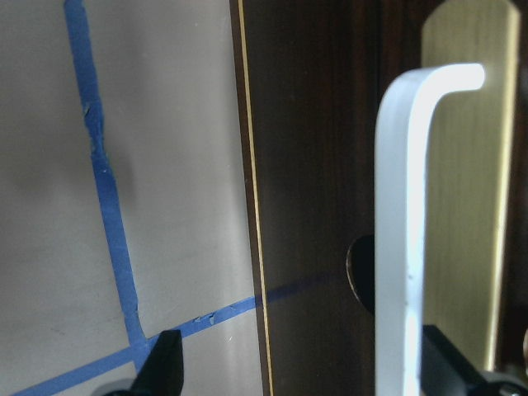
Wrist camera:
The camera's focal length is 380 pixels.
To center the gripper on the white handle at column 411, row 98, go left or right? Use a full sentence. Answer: To line up with the white handle at column 411, row 98, the gripper must shift right.
